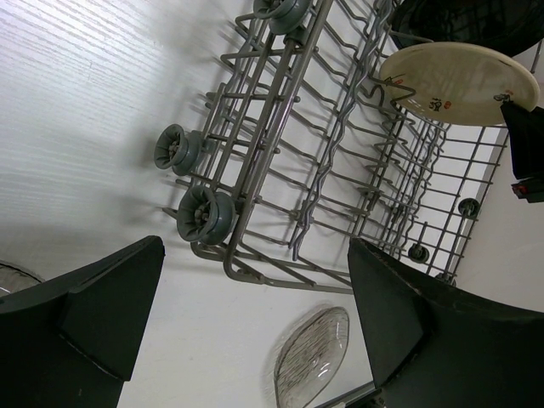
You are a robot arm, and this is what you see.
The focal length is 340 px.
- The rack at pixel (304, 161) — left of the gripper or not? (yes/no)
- no
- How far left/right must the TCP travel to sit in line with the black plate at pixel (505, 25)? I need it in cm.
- right: 24.8 centimetres
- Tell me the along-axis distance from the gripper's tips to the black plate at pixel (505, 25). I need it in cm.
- about 27.7 centimetres
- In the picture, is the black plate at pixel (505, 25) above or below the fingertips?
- above
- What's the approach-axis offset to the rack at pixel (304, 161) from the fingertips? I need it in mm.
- about 170 millimetres
